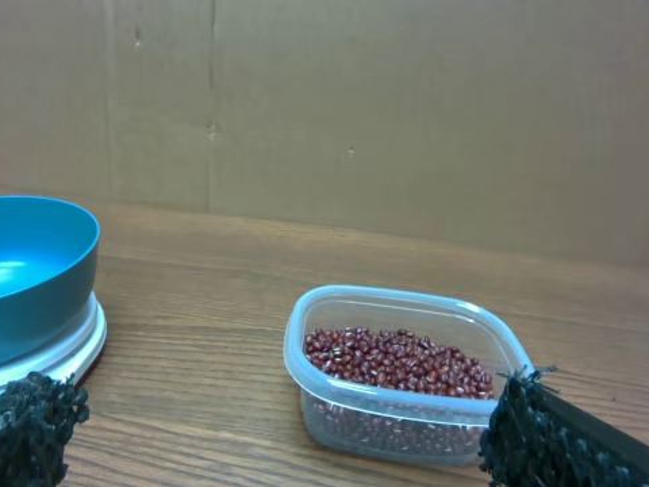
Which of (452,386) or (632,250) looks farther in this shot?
(632,250)

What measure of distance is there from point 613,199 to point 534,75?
198mm

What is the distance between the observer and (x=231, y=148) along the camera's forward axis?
1.920ft

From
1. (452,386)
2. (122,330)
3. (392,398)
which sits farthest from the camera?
(122,330)

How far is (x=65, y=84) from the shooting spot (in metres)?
0.56

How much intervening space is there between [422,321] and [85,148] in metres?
0.52

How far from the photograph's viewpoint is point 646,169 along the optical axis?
579 mm

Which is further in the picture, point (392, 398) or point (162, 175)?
point (162, 175)

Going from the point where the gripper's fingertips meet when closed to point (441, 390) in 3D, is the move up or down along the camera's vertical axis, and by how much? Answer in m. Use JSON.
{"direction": "down", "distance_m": 0.063}

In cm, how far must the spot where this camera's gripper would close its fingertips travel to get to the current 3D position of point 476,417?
19.0

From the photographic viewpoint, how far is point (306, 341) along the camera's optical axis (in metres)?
0.33

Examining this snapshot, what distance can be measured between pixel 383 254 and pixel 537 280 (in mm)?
184

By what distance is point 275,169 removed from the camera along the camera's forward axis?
0.59m

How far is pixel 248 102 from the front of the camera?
0.56 metres

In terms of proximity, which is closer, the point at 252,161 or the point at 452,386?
the point at 452,386

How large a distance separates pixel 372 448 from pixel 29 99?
617 millimetres

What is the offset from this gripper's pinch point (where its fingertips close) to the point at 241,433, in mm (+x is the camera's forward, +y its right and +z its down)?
(200, -49, 95)

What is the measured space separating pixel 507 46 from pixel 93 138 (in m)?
0.54

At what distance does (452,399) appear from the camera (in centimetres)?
25.2

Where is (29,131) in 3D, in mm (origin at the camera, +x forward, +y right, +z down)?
(586, -420, -159)

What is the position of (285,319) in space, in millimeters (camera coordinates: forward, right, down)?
(416, -38, 72)

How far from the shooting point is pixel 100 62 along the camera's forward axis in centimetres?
54.5

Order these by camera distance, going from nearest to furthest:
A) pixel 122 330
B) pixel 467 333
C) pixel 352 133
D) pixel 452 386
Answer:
1. pixel 452 386
2. pixel 467 333
3. pixel 122 330
4. pixel 352 133

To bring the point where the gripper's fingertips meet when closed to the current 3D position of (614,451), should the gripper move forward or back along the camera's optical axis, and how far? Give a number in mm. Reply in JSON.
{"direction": "back", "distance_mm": 27}

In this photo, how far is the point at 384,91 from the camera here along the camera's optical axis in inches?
21.63

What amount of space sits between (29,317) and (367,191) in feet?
1.44

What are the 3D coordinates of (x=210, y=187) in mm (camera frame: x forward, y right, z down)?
(609, -162, -79)
